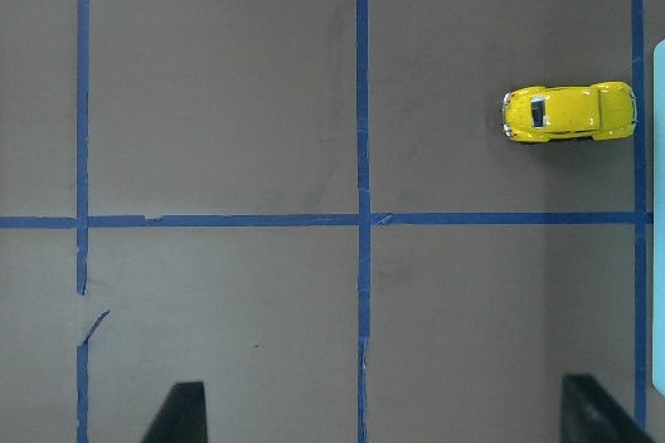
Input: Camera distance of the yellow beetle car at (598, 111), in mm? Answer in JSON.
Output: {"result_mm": 473}
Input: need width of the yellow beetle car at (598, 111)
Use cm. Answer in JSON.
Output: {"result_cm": 4.2}
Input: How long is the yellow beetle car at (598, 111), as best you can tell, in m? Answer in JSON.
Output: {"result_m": 0.106}
